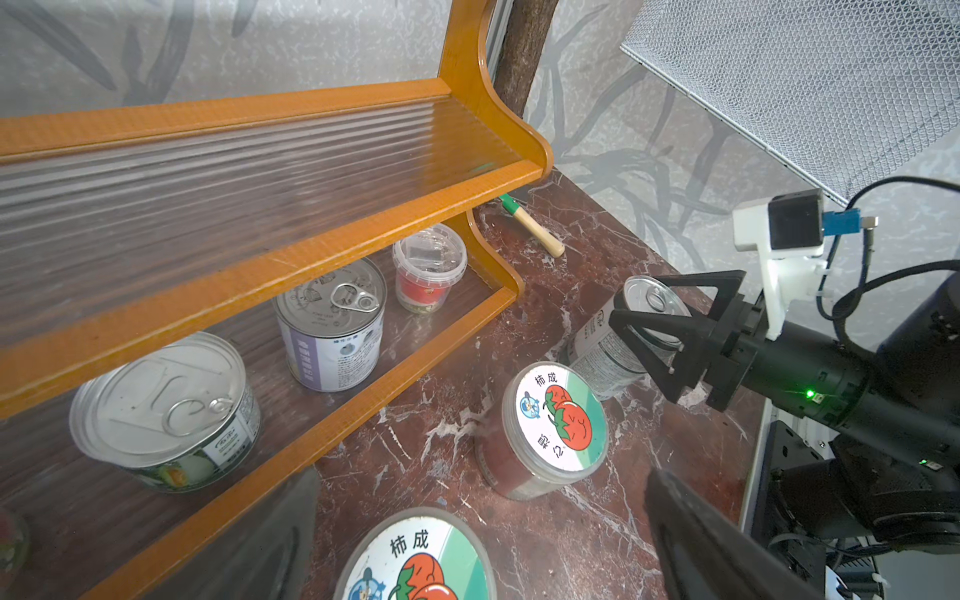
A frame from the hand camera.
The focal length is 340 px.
**Question:** how far do I still have to push forward to be even with the short pull-tab tin at (166, 411)
I need it in millimeters. Tell me briefly.
**Answer:** Estimated 79 mm.

**Question:** Distance from the jaw tips to the taller labelled tin at (332, 322) along the approach axis, in millimeters? Answer in a sentence.
**Answer:** The taller labelled tin at (332, 322) is 133 mm ahead.

**Question:** sideways move needed to align with the taller labelled tin at (332, 322), in millimeters? Tell me briefly.
**Answer:** Something like 98 mm left.

**Question:** So is the short pull-tab tin at (166, 411) left of the fingers, or right of them? Tell me briefly.
**Answer:** Left.

